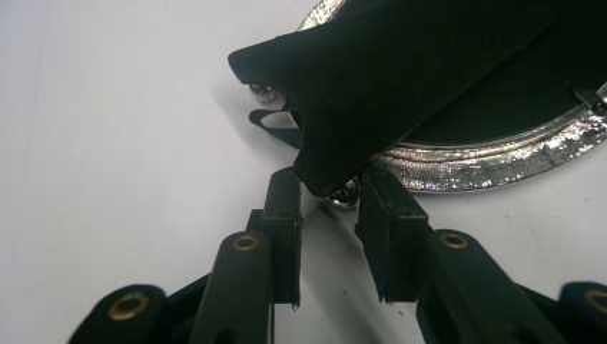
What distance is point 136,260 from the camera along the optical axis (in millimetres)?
111

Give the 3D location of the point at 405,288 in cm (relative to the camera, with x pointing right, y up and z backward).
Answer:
(2.2, -2.5, -6.7)

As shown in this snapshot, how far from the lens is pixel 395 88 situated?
0.309ft

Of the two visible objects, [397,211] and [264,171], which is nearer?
[397,211]

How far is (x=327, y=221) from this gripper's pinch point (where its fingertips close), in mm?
12

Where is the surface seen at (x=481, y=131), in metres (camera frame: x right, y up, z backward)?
(0.054, 0.012, -0.094)

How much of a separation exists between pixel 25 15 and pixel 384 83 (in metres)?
0.199

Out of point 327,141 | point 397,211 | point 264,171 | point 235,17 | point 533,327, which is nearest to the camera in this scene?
point 533,327

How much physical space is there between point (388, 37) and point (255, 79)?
1.76 inches

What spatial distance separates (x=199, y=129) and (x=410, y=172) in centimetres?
8.7

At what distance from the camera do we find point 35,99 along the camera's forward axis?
0.472ft

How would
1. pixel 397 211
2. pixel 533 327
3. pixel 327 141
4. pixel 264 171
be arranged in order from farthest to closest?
pixel 264 171
pixel 327 141
pixel 397 211
pixel 533 327

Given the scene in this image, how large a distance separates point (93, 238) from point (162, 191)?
2.9 centimetres

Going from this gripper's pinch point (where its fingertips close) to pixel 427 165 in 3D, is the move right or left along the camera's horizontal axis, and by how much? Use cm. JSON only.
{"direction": "right", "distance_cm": 2.9}

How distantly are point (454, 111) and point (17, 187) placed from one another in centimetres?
16.7

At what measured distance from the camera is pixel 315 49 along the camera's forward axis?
94 mm

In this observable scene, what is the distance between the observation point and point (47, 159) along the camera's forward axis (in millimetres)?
130

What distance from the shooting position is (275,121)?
10.3 cm

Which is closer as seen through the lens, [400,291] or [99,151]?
[400,291]

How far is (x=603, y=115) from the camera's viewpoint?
0.090 m

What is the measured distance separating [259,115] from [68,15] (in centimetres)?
14.2

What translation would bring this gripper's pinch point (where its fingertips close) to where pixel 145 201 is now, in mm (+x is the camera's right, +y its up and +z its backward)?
(-70, -5, -8)

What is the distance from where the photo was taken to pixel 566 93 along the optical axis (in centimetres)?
9.4

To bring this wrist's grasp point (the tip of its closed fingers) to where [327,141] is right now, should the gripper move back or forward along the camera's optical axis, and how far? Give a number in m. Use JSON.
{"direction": "back", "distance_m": 0.025}

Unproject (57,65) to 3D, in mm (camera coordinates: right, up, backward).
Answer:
(-121, 53, -152)

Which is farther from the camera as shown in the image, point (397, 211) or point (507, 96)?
point (507, 96)

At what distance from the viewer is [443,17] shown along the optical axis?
0.326ft
